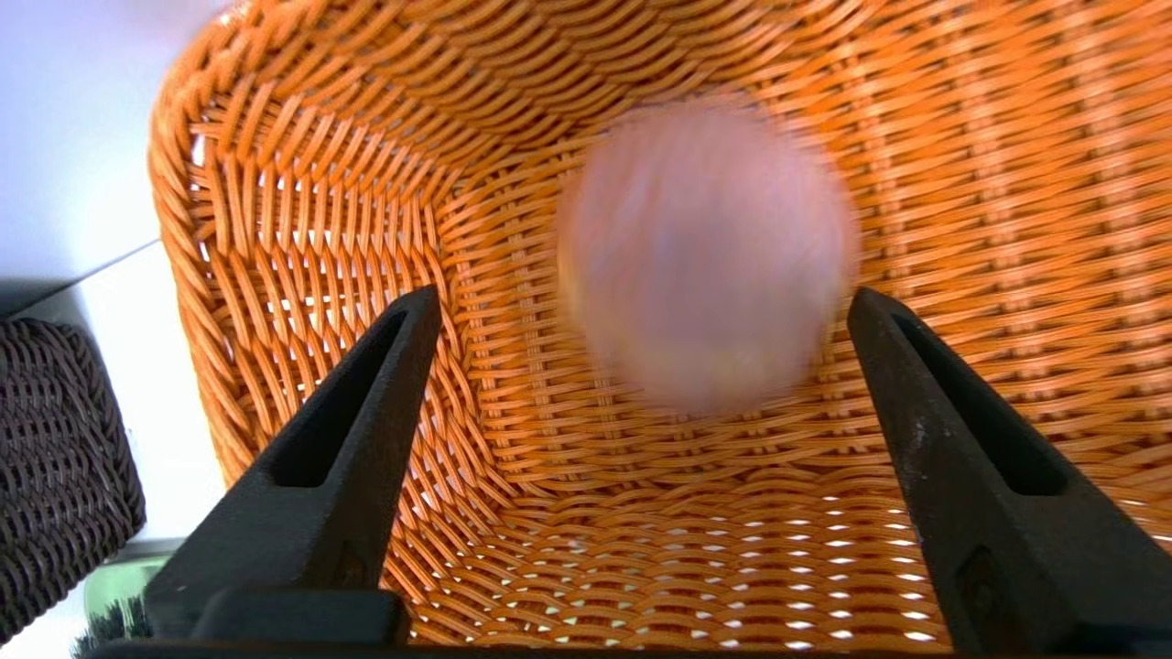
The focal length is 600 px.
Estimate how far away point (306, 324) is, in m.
0.185
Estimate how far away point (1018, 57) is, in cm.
14.6
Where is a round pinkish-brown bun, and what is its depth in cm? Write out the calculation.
Position in the image: (704, 257)
Edges: (618, 380), (787, 130)
Size in the image = √((787 - 618)² + (380 - 130)²) = 302 px
Actual size ≈ 9.3 cm
Depth = focal length · actual size / size in the image = 600 · 9.3 / 302 = 18.5 cm
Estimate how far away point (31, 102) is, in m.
0.175
